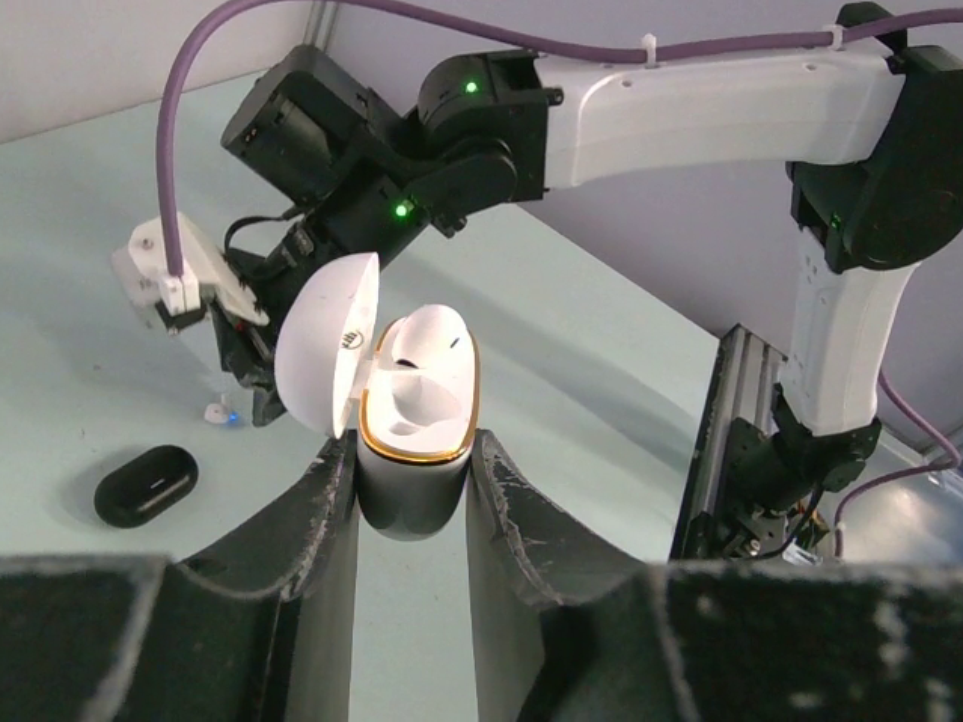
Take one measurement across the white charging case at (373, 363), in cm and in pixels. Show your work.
True size ~ 5.1 cm
Edge pixels: (311, 277), (462, 484)
Size in the image = sqrt((462 - 311)**2 + (484 - 277)**2) = 256 px
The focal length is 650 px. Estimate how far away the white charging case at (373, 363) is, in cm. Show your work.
Depth = focal length * true size / size in the image = 650 * 5.1 / 256 = 12.9 cm
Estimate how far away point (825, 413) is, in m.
0.517
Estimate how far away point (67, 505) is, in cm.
39.9
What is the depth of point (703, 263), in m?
0.877
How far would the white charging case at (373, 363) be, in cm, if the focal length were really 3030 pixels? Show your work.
Depth = focal length * true size / size in the image = 3030 * 5.1 / 256 = 60.4 cm
